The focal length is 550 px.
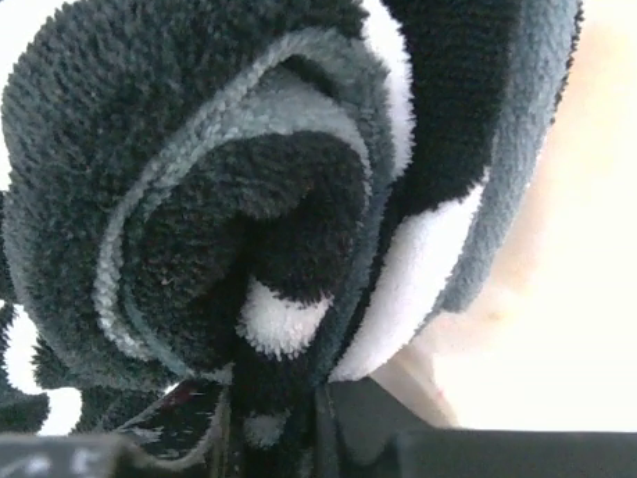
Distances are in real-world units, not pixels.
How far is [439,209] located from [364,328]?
27 millimetres

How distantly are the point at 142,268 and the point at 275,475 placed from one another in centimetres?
4.8

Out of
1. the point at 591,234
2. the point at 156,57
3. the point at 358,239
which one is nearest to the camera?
the point at 156,57

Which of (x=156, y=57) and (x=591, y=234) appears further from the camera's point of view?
(x=591, y=234)

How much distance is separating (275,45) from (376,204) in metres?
0.033

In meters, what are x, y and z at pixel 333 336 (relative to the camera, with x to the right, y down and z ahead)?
(0.003, 0.018, 0.098)

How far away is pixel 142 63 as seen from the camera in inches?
2.89

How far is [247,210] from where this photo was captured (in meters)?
0.084

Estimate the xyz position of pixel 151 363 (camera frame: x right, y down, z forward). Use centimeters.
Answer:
(-3.2, 2.4, 10.2)

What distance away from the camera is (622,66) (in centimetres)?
10.3

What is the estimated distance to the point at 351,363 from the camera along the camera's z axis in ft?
0.352

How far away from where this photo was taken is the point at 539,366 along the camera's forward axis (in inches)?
5.16

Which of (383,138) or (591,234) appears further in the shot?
(591,234)

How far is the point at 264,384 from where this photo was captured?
9.6 centimetres

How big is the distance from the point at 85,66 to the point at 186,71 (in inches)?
0.54

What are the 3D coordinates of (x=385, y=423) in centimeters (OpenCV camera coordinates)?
(1.0, 2.7, 8.0)

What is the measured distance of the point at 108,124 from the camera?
0.248 feet

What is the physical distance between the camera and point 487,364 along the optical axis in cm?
13.7

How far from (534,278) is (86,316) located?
0.095 metres

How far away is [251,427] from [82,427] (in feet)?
0.263

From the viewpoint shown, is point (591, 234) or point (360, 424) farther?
point (591, 234)

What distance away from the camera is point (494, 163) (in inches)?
3.65

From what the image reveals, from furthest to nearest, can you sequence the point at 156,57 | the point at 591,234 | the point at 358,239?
the point at 591,234
the point at 358,239
the point at 156,57
